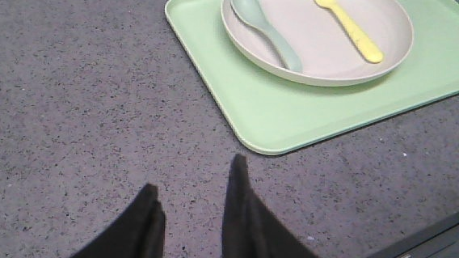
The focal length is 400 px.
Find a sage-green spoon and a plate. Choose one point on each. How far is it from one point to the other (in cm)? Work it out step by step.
Sage-green spoon: at (246, 6), depth ≈ 49.5 cm
Plate: at (332, 61), depth ≈ 46.1 cm
Difference across the image ≈ 12.1 cm
Depth difference = 49.5 - 46.1 = 3.4 cm
Straight-line distance = √(difference across the image² + depth difference²) = √(12.1² + 3.4²) = 12.6 cm
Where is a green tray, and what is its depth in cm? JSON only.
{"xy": [276, 115], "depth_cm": 40.7}
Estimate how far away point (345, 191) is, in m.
0.35
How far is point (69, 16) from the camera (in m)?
0.50
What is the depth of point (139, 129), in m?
0.39
